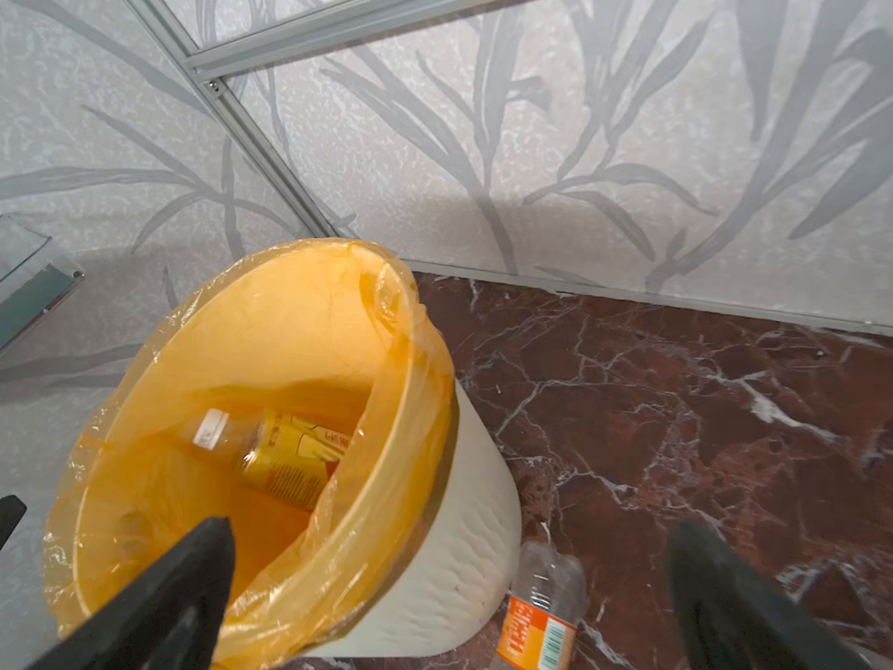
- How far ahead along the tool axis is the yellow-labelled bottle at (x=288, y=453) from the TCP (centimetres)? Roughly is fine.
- Approximately 21 centimetres
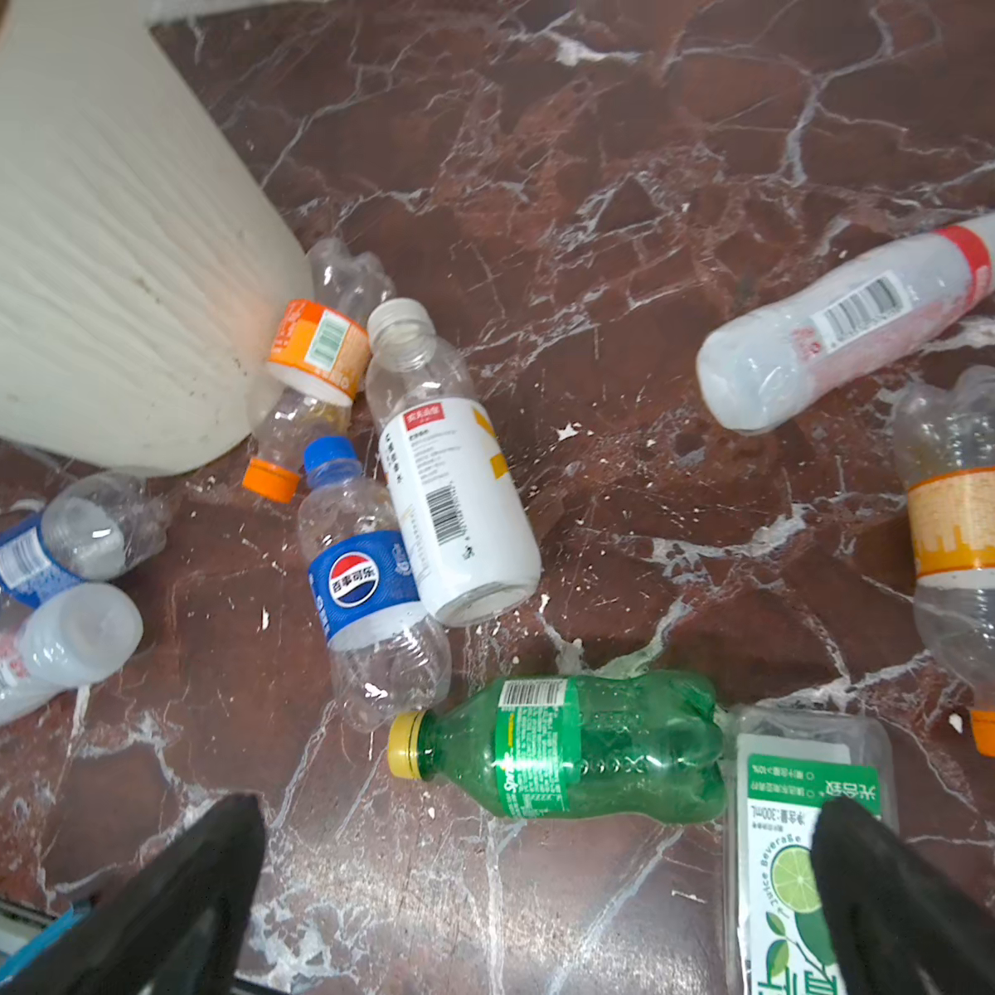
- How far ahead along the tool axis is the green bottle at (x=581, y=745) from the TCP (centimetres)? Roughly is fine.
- Approximately 11 centimetres
